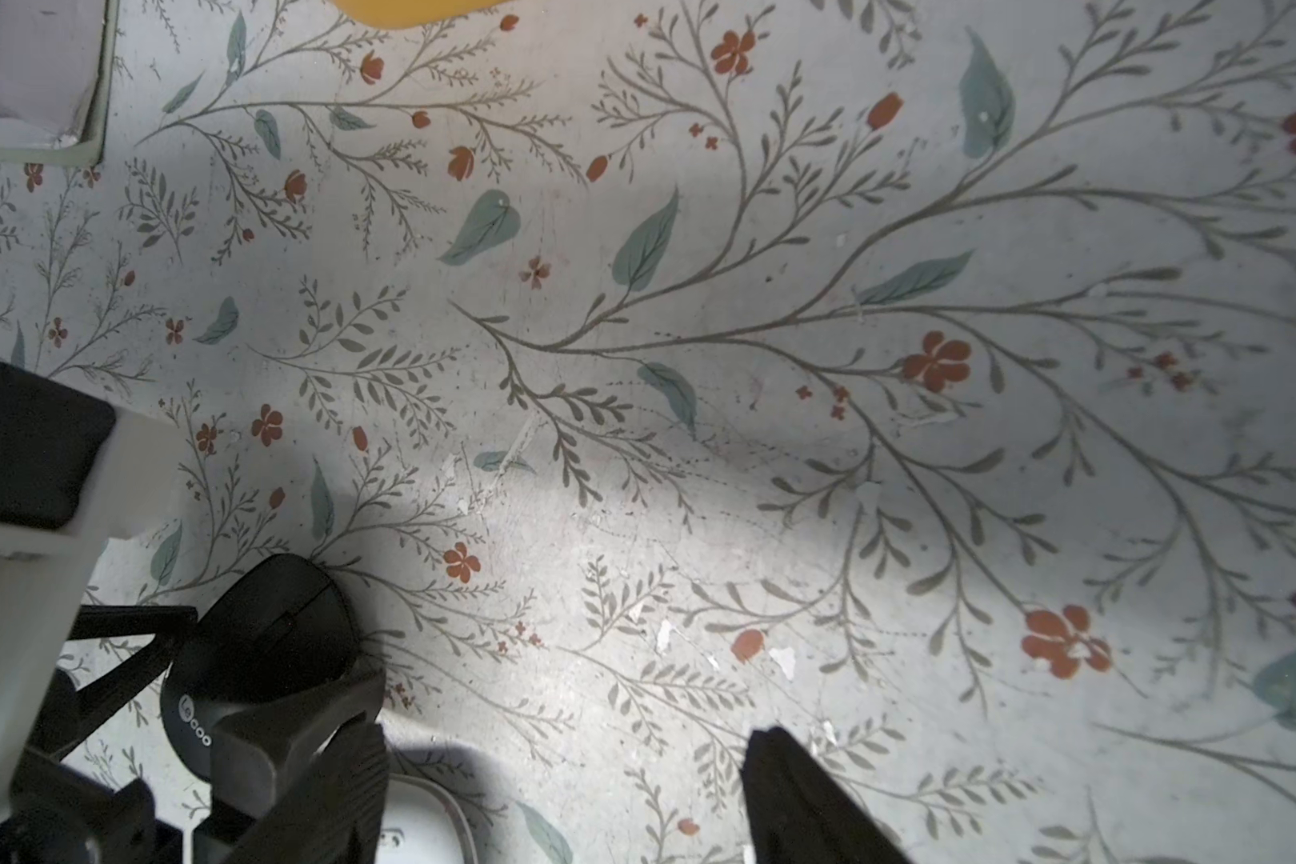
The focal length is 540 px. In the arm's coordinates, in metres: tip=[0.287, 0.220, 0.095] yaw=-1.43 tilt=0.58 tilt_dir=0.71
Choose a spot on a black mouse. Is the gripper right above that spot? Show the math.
Black mouse: at (266, 634)
Spot straight below the gripper: (661, 616)
Gap right in the picture ~ -0.143 m
Gap up in the picture ~ -0.014 m
Picture right, in the arm's axes = (cos(yaw), sin(yaw)) = (cos(-1.43), sin(-1.43)) = (0.140, -0.990)
Picture up, in the arm's axes = (-sin(yaw), cos(yaw)) = (0.990, 0.140)
Move = gap right * picture right + gap up * picture up = -0.143 * (0.140, -0.990) + (-0.014) * (0.990, 0.140) = (-0.034, 0.140) m
New position = tip + move = (0.287, 0.220) + (-0.034, 0.140) = (0.253, 0.360) m
Length of the move = sqrt((-0.034)**2 + 0.140**2) = 0.144 m
Lined up (within 0.02 m)? 0.144 >= 0.02, so no
